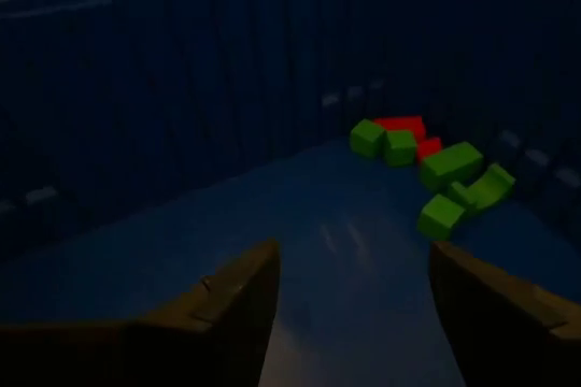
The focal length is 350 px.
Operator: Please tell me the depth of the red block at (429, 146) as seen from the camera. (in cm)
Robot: About 40.3 centimeters
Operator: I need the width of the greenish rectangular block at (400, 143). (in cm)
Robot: About 3.3 centimeters
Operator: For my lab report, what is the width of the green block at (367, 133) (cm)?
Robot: About 3.7 centimeters
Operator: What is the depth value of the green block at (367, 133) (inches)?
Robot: About 15.7 inches
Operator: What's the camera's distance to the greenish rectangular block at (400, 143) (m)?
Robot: About 0.390 meters
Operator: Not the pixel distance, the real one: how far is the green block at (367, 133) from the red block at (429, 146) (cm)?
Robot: About 7.4 centimeters
